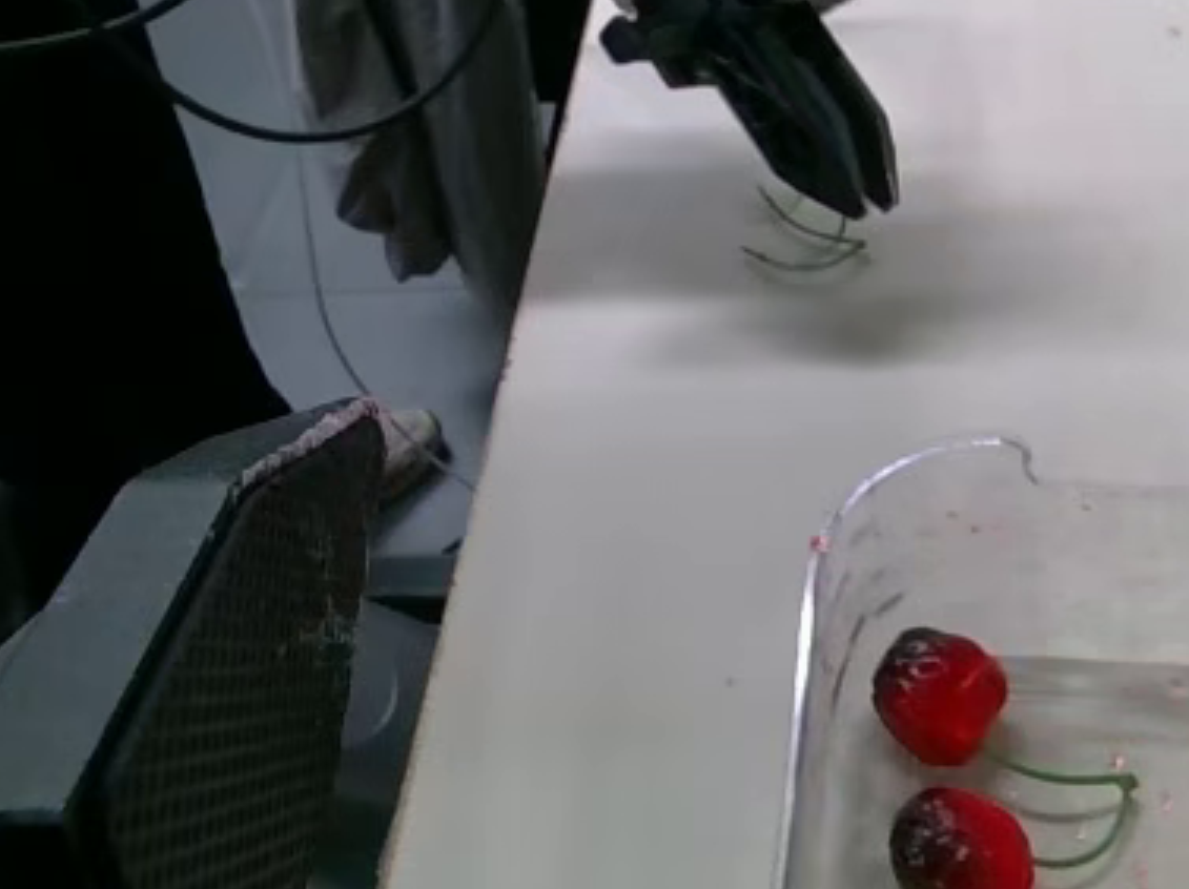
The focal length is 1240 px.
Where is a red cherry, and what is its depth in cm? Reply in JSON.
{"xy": [941, 688], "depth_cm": 29.4}
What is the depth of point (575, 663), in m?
0.339
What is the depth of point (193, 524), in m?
0.072
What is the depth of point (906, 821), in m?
0.278
